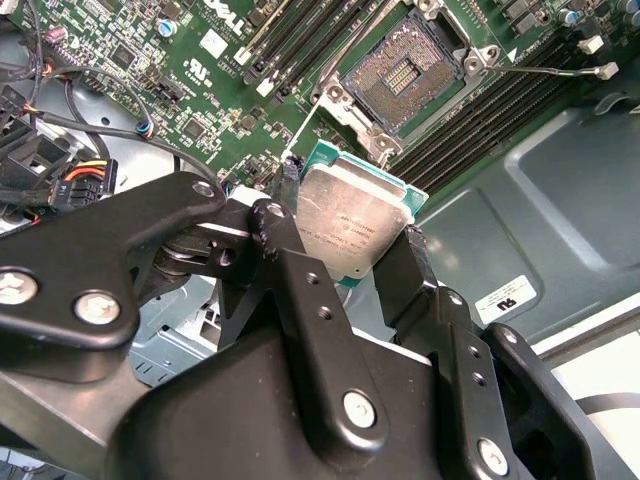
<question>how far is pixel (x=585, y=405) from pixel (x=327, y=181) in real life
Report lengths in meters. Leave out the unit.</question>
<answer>0.31</answer>
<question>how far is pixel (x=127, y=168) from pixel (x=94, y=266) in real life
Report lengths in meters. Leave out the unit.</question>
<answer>0.26</answer>
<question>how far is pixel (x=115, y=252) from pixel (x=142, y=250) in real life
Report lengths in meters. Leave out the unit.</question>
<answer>0.01</answer>
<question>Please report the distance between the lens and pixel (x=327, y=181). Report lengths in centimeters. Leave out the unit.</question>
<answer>14</answer>
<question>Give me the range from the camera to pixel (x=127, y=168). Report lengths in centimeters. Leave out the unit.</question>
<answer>30</answer>
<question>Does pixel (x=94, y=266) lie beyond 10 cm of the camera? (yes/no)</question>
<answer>No</answer>
